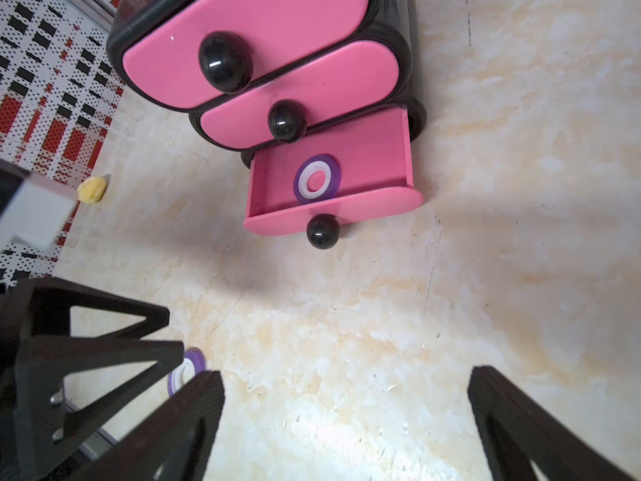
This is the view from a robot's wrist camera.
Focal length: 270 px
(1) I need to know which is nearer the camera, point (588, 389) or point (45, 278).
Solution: Point (588, 389) is in front.
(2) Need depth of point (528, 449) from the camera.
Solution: It's about 69 mm away.
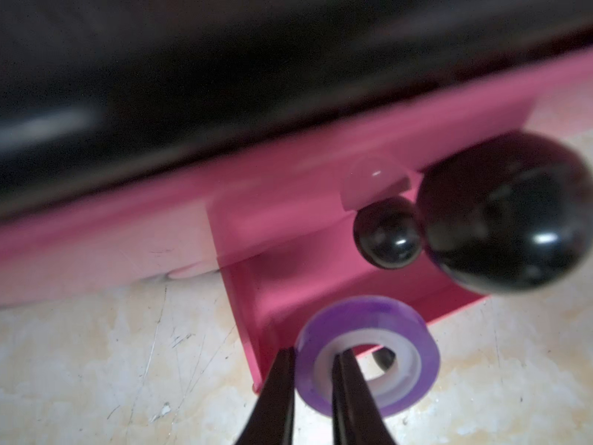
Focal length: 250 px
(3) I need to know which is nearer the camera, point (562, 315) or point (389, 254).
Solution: Point (389, 254) is in front.
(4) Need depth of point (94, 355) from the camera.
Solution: It's about 186 mm away.
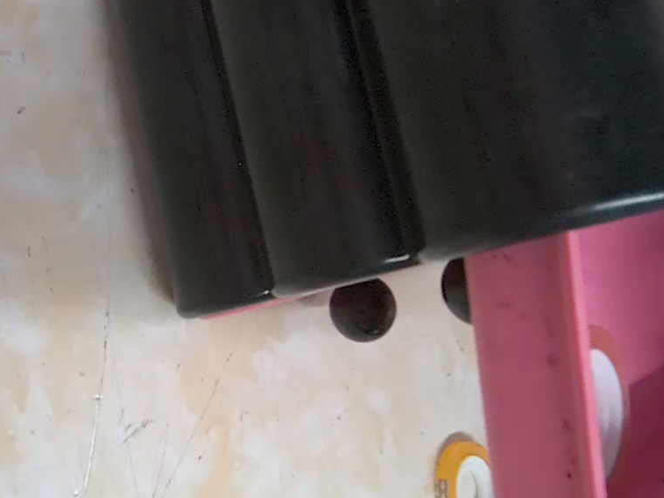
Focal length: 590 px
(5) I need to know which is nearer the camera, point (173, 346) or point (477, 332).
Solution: Point (477, 332) is in front.
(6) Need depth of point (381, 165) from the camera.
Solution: It's about 183 mm away.
